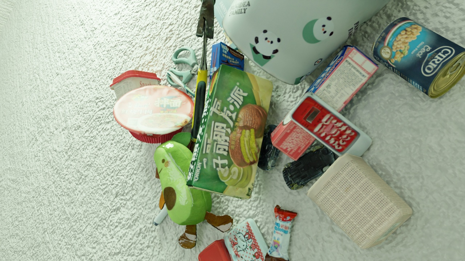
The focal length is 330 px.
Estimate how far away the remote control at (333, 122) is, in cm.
53.8
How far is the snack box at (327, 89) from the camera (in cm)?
56.9
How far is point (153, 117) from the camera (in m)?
0.786
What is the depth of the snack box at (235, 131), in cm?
64.0
